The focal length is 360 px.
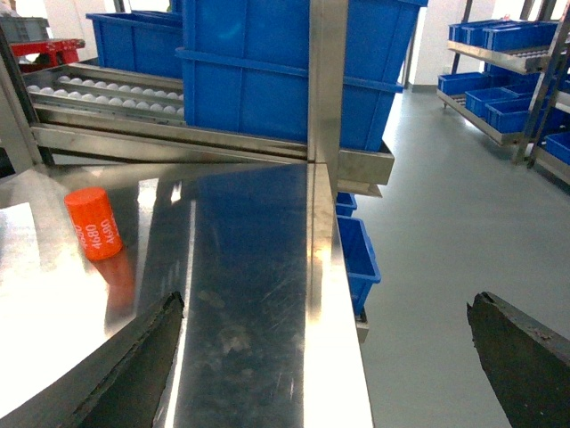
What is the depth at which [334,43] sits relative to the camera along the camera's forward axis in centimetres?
62.0

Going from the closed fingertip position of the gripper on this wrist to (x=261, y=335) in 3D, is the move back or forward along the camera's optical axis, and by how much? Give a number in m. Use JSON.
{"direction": "forward", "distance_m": 0.246}

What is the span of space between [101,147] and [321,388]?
0.684m

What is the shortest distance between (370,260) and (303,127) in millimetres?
557

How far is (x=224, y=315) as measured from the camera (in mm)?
371

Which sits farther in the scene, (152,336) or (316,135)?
(316,135)

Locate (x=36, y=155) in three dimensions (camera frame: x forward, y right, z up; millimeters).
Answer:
(738, -539, 136)

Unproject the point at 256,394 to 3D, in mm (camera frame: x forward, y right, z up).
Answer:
(293, -30, -145)

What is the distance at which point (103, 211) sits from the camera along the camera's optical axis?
0.434 meters

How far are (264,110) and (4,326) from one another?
0.595 m

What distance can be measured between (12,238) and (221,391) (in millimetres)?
408

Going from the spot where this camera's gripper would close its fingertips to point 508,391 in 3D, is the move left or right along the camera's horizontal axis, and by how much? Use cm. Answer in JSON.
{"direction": "right", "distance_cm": 4.3}

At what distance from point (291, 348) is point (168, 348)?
25.8cm

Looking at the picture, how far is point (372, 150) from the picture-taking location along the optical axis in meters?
0.812

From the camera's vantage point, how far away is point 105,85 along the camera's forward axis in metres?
1.068

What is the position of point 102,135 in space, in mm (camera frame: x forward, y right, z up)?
(737, -398, 179)

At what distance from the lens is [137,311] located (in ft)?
1.229

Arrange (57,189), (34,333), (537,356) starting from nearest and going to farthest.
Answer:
(537,356)
(34,333)
(57,189)

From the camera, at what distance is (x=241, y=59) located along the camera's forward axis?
0.722 metres

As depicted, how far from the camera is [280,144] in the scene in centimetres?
76.7

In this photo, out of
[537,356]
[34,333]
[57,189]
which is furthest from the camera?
[57,189]

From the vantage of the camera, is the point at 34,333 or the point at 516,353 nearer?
the point at 516,353

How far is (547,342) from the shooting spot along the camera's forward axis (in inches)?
2.87

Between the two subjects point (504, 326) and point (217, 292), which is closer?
point (504, 326)

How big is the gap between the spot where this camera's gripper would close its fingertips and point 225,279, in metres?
0.335

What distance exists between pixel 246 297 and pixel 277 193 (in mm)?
265

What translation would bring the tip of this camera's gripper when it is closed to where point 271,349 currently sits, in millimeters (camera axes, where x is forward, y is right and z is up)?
(231, -29, -99)
